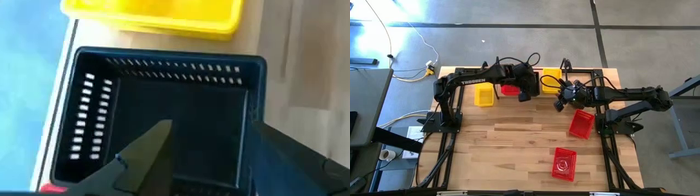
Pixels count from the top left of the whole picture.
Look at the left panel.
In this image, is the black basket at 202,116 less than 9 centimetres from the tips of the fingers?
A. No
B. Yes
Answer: A. No
